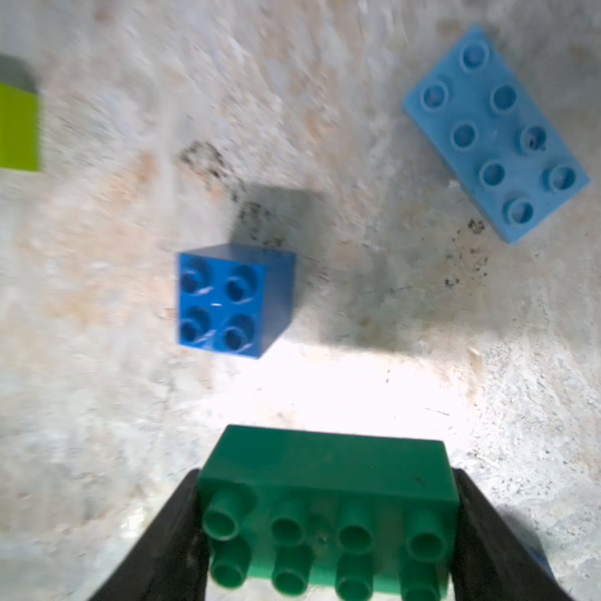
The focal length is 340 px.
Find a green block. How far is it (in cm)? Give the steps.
Position in the image: (333, 510)
Endpoints: (203, 506), (454, 525)
Apparent size = sqrt((454 - 203)^2 + (525 - 506)^2) = 252 px
Physical size ≈ 5.8 cm
Distance from the camera = focal length * physical size / apparent size = 340 * 5.8 / 252 = 7.8 cm
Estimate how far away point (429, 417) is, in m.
0.154
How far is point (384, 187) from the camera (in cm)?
13.6
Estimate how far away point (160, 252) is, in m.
0.157
